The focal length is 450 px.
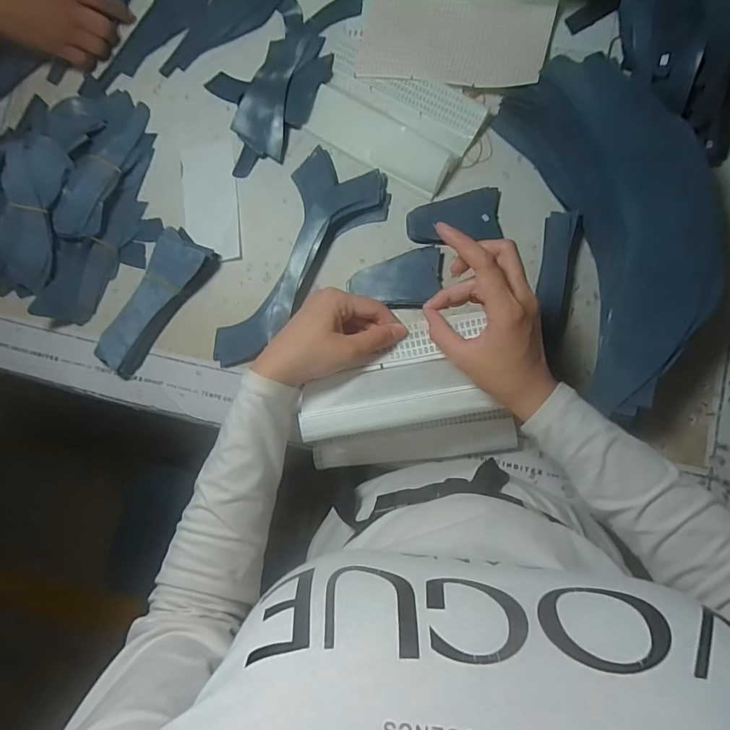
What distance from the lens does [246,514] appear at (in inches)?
13.73

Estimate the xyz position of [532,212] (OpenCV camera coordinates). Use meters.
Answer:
(0.179, -0.163, 0.478)

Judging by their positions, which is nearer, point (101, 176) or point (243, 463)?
point (243, 463)

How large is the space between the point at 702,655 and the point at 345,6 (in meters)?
0.663

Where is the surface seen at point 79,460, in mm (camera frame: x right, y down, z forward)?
(-1290, 432, 2016)

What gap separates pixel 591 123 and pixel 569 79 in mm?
51

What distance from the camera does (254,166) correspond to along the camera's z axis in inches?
20.82

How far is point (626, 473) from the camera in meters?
0.310

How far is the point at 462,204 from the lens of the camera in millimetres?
475

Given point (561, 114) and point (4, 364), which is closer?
point (561, 114)

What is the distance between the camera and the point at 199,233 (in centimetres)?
52.6

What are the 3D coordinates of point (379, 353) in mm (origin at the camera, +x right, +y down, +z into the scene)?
(12, -10, 375)

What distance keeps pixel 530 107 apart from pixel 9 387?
6.932 feet

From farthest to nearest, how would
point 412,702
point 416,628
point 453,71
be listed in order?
point 453,71
point 416,628
point 412,702

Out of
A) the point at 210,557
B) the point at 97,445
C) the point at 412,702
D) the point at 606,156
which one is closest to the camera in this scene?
the point at 412,702

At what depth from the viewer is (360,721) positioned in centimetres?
14.7

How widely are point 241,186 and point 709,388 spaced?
54.6 centimetres

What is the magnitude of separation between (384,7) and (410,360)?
1.436ft

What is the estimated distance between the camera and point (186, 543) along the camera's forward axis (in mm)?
344

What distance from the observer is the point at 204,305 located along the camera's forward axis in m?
0.519

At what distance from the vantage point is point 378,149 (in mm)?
508

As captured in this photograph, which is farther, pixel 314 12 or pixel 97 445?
pixel 97 445

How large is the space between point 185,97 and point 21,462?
1.930 meters
